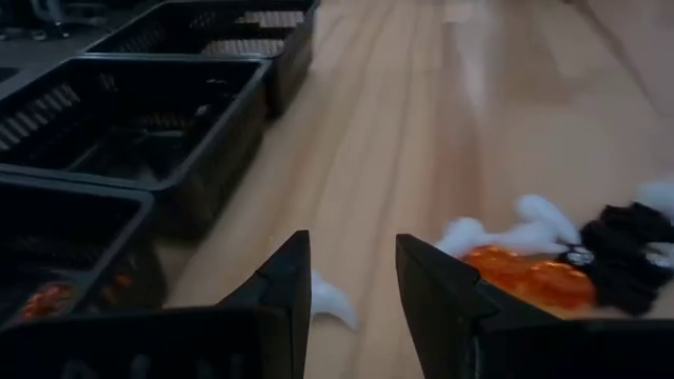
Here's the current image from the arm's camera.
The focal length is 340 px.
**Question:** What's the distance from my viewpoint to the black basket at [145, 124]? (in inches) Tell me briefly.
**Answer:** 10.1 inches from the camera.

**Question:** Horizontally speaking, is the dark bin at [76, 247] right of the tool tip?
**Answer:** nope

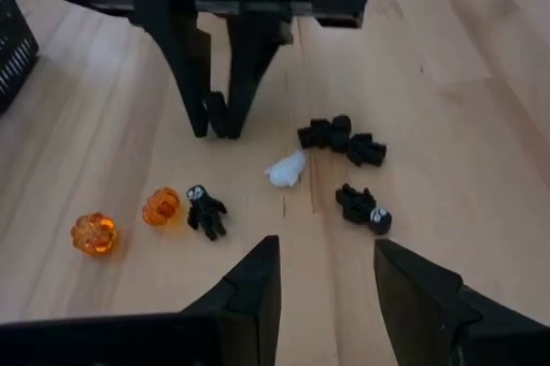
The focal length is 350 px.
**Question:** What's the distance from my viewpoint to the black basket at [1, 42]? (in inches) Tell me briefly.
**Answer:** 11.1 inches from the camera.

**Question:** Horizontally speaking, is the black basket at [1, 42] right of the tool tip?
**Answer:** nope

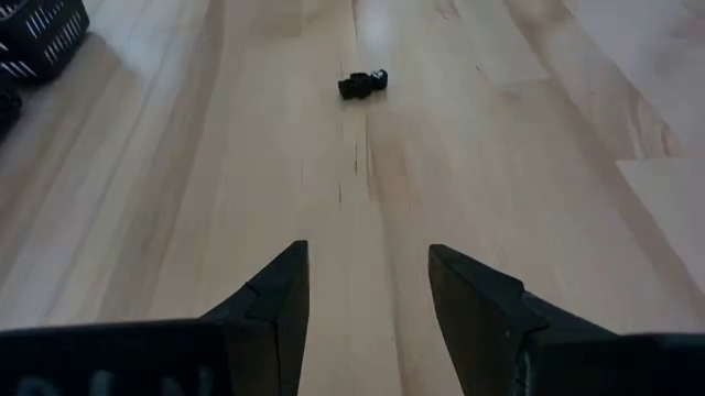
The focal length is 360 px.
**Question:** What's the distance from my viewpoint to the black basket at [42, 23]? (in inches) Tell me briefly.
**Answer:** 10.7 inches from the camera.

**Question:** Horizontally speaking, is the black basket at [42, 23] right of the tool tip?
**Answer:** nope

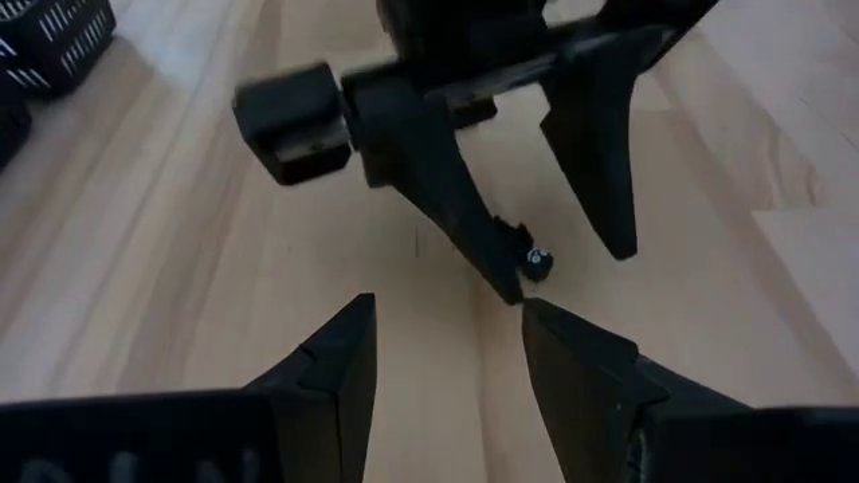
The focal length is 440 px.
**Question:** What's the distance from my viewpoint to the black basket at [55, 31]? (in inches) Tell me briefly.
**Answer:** 10.6 inches from the camera.

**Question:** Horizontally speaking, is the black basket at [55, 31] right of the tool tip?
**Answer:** nope

